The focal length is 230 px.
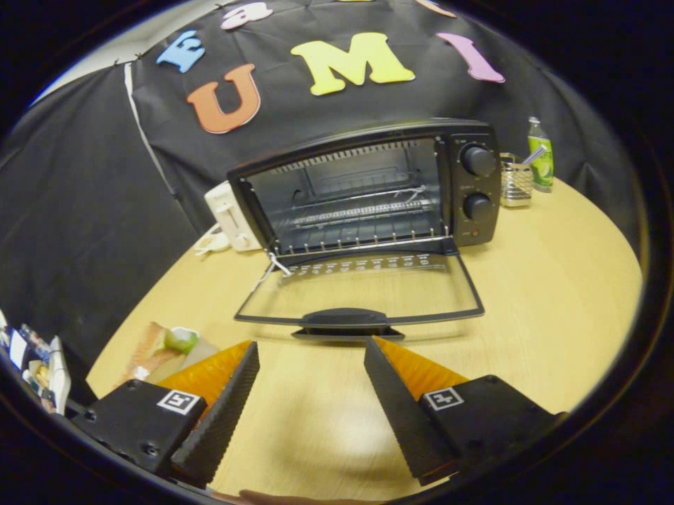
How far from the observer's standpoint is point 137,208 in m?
0.681

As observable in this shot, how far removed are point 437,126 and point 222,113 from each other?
775 millimetres

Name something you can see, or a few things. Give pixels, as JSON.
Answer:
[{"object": "toaster oven", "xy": [376, 186]}, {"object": "wooden table", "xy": [558, 280]}]

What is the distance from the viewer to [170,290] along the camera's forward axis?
0.389 metres

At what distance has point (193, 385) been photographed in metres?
0.074

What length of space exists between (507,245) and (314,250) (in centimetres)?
29.1

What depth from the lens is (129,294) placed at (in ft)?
2.259

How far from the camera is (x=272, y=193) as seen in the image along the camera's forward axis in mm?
322

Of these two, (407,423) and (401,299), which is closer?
(407,423)

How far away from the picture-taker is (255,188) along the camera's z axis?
0.275 meters

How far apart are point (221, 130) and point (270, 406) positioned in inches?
35.04

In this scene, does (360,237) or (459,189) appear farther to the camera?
(360,237)

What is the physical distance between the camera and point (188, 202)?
0.814 m

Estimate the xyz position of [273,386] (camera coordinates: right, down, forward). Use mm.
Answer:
(-59, 153, 186)

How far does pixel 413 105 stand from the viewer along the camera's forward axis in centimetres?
51.4

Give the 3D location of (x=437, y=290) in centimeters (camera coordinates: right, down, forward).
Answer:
(11.8, 4.9, 24.8)

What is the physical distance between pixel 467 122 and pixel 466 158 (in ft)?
0.164

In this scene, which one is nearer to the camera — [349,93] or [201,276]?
[201,276]
